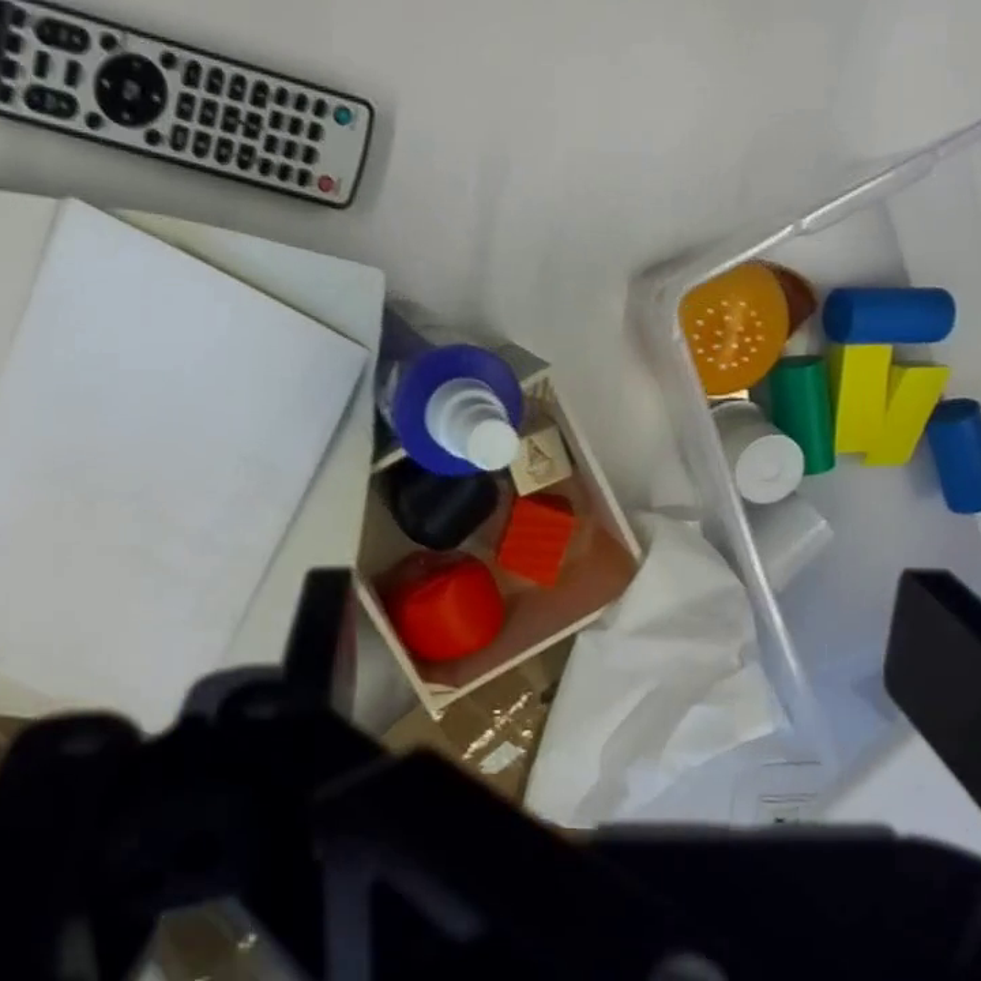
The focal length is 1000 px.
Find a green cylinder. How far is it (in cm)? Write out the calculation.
Pixel: (801, 417)
Edges: (793, 357), (809, 475)
Span in the image = sqrt((809 - 793)^2 + (475 - 357)^2) = 119 px
Real span: about 6.6 cm
Distance from the camera = focal length * real span / span in the image = 1000 * 6.6 / 119 = 55.5 cm
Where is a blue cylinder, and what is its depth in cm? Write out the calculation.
Pixel: (893, 315)
Edges: (823, 316), (954, 316)
Span in the image = 954 - 823 = 131 px
Real span: about 6.7 cm
Distance from the camera = focal length * real span / span in the image = 1000 * 6.7 / 131 = 51.1 cm
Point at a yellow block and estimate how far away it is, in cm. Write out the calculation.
Pixel: (917, 379)
Edges: (893, 465), (921, 364)
Span in the image = sqrt((921 - 893)^2 + (465 - 364)^2) = 105 px
Real span: about 6.1 cm
Distance from the camera = focal length * real span / span in the image = 1000 * 6.1 / 105 = 58.1 cm
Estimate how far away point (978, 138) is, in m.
0.44
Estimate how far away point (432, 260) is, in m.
0.50
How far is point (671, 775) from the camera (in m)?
0.51
